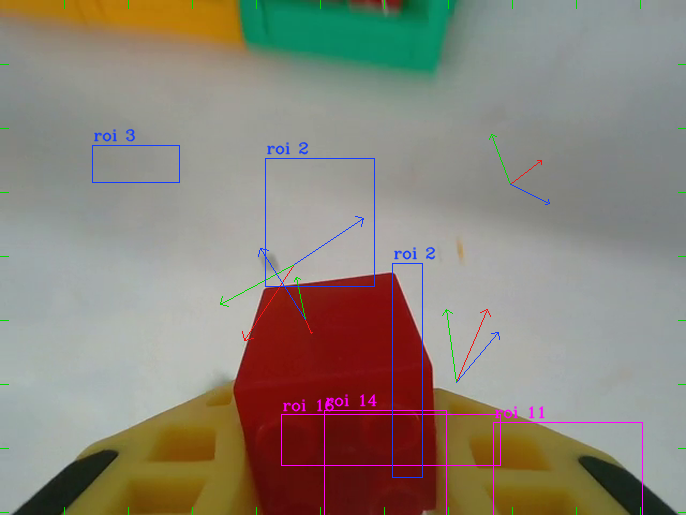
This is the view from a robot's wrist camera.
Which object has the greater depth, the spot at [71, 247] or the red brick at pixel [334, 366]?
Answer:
the spot at [71, 247]
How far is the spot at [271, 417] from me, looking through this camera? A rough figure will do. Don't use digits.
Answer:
sixty-four millimetres
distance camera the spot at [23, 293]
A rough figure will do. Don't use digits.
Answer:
three hundred ten millimetres
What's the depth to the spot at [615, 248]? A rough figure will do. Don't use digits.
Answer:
two hundred thirty-eight millimetres
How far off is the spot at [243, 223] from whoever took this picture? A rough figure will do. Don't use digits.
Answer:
two hundred eighty-three millimetres
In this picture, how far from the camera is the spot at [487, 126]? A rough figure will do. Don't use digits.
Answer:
two hundred fifty-nine millimetres
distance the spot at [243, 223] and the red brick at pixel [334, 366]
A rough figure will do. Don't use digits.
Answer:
two hundred twenty-eight millimetres
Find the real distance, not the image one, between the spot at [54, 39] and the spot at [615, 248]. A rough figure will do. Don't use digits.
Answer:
four hundred twenty-nine millimetres
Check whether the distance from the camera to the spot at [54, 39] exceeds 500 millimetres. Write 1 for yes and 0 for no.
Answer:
0
